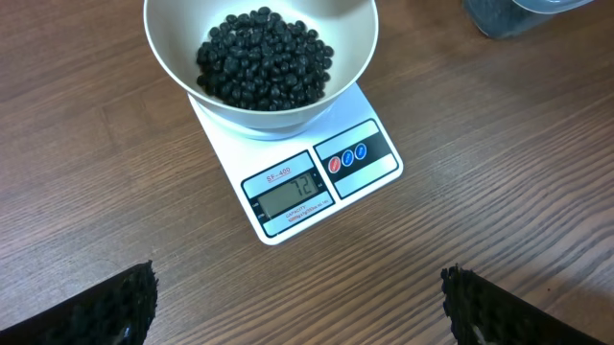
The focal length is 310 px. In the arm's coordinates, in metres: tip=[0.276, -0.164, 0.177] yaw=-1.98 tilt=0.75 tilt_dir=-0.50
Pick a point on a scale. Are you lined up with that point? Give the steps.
Scale: at (305, 168)
Where the gripper would land if it went straight down: (286, 272)
Offset right in the picture ≈ 0.013 m
Offset up in the picture ≈ 0.090 m
Picture right, in the arm's axes = (cos(yaw), sin(yaw)) = (cos(-1.98), sin(-1.98)) = (-0.398, -0.917)
Picture up, in the arm's axes = (-sin(yaw), cos(yaw)) = (0.917, -0.398)
Move = offset right × picture right + offset up × picture up = 0.013 × (-0.398, -0.917) + 0.090 × (0.917, -0.398) = (0.077, -0.048) m
Goal = tip + move = (0.276, -0.164) + (0.077, -0.048) = (0.353, -0.212) m
Length of the move = √(0.077² + (-0.048)²) = 0.091 m
Lined up (within 0.02 m)? 0.091 ≥ 0.02, so no
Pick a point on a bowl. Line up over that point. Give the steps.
Bowl: at (179, 19)
Where the gripper would land if it went straight down: (286, 272)
Offset right in the picture ≈ -0.096 m
Offset up in the picture ≈ 0.195 m
Picture right, in the arm's axes = (cos(yaw), sin(yaw)) = (cos(-1.98), sin(-1.98)) = (-0.398, -0.917)
Picture up, in the arm's axes = (-sin(yaw), cos(yaw)) = (0.917, -0.398)
Move = offset right × picture right + offset up × picture up = -0.096 × (-0.398, -0.917) + 0.195 × (0.917, -0.398) = (0.217, 0.010) m
Goal = tip + move = (0.276, -0.164) + (0.217, 0.010) = (0.493, -0.154) m
Length of the move = √(0.217² + 0.010²) = 0.217 m
Lined up before the move (within 0.02 m)? 0.217 ≥ 0.02, so no
